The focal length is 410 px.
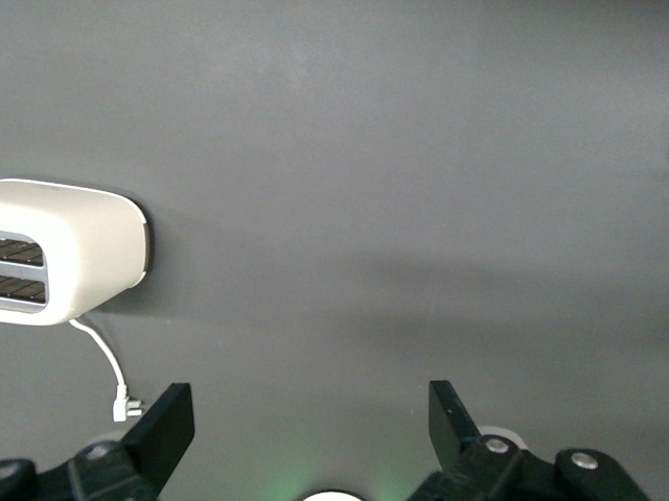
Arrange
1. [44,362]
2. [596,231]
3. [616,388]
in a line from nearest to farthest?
[596,231] → [616,388] → [44,362]

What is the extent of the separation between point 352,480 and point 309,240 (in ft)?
1.311

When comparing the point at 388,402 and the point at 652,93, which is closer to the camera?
the point at 652,93

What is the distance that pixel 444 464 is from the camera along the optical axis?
5.15 inches

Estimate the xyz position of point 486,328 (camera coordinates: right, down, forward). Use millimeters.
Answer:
(209, 103, 566)

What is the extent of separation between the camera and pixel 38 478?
10.5cm

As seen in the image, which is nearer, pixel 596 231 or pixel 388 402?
pixel 596 231

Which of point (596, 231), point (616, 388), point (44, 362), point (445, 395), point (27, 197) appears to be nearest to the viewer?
point (445, 395)

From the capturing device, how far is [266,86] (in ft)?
1.659

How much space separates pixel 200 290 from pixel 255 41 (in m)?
0.340

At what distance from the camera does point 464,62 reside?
0.483 m

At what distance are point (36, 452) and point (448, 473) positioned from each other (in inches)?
33.02

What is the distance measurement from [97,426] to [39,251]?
352 mm

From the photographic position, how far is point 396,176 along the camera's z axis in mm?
523

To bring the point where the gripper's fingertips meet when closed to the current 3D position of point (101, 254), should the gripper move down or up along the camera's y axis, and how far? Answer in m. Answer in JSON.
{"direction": "up", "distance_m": 0.063}

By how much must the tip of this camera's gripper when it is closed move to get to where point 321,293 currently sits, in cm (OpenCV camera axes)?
(-1.3, -0.8, 40.6)

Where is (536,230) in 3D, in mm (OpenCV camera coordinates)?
(260, -33, 528)

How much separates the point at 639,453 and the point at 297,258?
0.583 m

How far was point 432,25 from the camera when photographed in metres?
0.476

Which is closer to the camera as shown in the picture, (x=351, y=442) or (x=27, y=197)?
(x=27, y=197)

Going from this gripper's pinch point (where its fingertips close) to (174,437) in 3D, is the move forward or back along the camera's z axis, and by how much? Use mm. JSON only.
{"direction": "back", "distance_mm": 28}

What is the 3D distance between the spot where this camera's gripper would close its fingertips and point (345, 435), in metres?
0.512

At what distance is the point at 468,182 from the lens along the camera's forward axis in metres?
0.518

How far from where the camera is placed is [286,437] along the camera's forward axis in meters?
0.635

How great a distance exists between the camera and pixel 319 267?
56.1 cm

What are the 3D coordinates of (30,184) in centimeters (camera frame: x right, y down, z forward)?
(-40.6, -9.4, 53.1)

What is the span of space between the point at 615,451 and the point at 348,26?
2.317 feet
